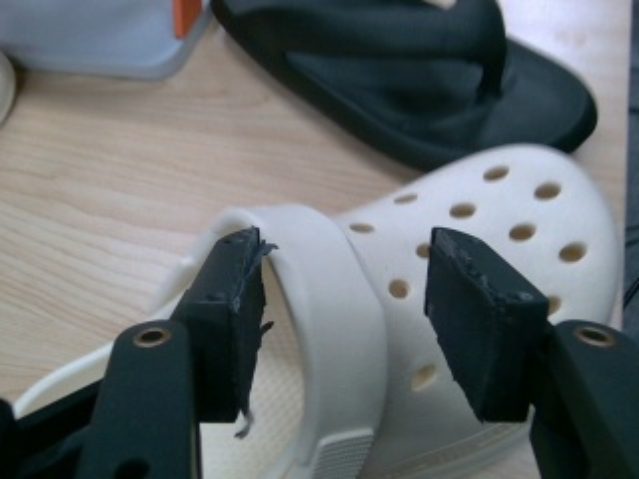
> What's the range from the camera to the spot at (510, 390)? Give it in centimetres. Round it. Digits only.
7
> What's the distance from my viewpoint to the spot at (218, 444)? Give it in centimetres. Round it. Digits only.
19
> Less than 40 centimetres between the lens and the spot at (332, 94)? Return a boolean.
true
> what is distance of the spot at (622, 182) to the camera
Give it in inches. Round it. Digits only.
9
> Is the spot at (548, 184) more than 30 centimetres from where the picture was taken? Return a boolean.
false
